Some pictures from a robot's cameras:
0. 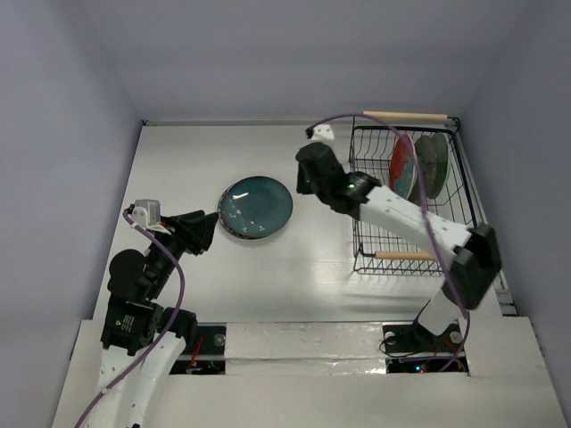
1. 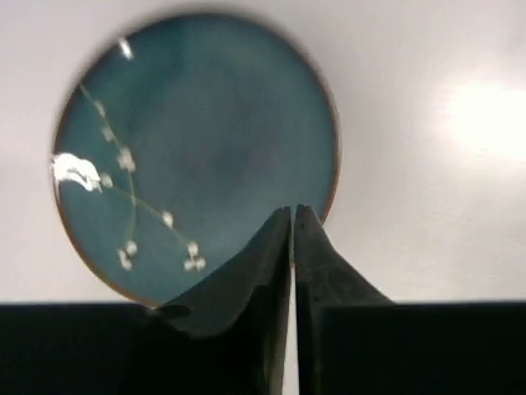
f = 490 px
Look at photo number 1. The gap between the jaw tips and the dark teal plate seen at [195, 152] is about 22.1 centimetres.
